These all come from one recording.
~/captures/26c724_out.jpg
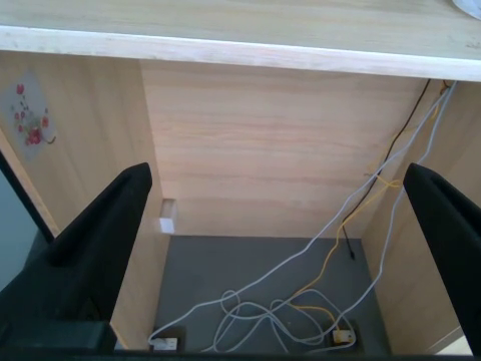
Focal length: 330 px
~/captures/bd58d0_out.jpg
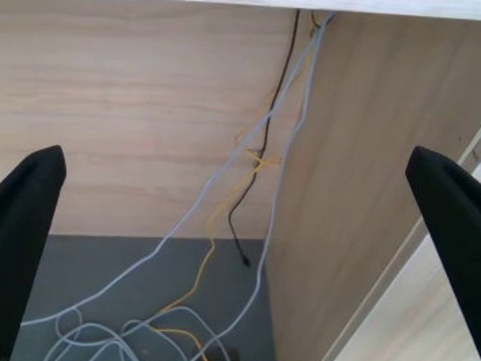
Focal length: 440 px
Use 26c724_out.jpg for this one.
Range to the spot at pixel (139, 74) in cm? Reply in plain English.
Close to 78.5 centimetres.
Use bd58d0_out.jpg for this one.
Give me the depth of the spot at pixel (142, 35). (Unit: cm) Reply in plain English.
Estimated at 83.2 centimetres.
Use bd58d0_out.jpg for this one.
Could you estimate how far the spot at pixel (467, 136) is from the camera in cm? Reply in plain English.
43.8 centimetres.
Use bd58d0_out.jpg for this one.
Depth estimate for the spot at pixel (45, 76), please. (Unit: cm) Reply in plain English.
Close to 87.5 centimetres.
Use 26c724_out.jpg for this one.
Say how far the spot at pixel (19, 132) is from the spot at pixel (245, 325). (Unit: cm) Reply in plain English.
The distance is about 89.0 centimetres.
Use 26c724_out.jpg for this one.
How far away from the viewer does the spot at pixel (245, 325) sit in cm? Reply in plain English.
About 104.6 centimetres.
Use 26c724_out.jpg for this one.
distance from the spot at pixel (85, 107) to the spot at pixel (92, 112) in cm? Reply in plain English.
It comes to 2.6 centimetres.
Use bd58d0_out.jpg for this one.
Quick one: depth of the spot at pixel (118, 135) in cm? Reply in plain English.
99.5 centimetres from the camera.
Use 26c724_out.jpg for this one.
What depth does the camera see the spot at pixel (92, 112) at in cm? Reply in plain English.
Roughly 53.1 centimetres.
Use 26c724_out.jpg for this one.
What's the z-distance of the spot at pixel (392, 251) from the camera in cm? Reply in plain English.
103.4 centimetres or so.
